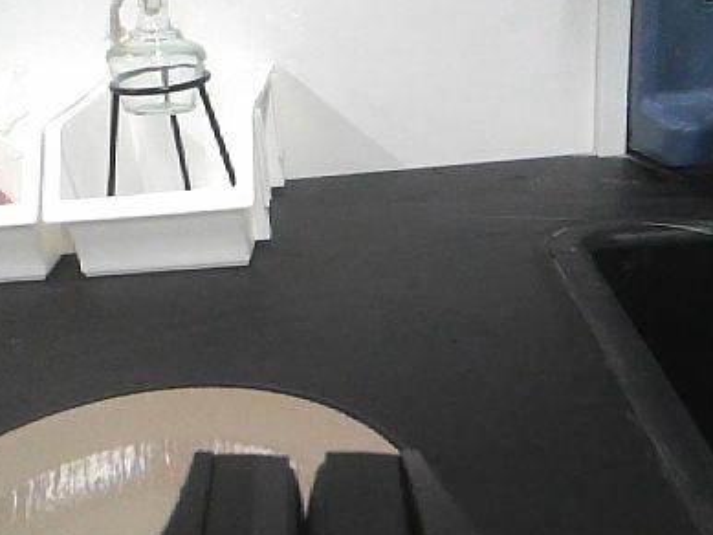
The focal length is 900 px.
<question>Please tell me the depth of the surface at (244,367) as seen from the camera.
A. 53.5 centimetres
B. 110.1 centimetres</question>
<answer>A</answer>
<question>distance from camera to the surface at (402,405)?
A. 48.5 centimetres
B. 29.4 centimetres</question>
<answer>A</answer>
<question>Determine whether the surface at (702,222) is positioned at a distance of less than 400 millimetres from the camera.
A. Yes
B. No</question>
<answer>B</answer>
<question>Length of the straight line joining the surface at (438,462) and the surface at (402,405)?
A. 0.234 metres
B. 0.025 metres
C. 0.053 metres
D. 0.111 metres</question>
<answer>C</answer>
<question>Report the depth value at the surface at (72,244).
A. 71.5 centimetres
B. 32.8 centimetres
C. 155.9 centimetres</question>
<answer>A</answer>
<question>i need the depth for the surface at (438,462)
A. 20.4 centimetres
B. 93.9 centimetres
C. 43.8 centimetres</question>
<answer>C</answer>
